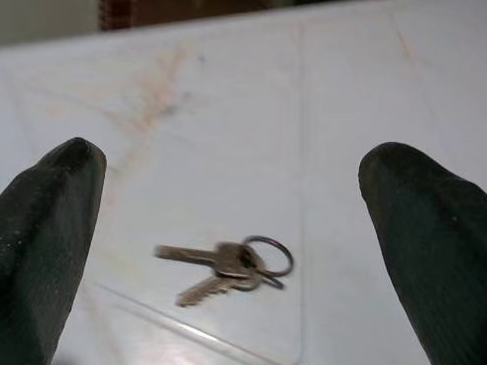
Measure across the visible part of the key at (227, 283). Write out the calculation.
Real size ≈ 4.3 cm
Opposite edges: (178, 297), (258, 275)
Size in the image = √((258 − 178)² + (297 − 275)²) = 83 px
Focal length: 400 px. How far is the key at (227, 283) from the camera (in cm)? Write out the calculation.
Distance = focal length × real size ÷ size in the image = 400 × 4.3 ÷ 83 = 20.7 cm
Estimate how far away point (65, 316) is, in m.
0.08
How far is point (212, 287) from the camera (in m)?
0.20
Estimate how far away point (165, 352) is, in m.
0.17
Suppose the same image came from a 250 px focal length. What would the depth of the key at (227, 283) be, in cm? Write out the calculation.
Distance = focal length × real size ÷ size in the image = 250 × 4.3 ÷ 83 = 13.0 cm
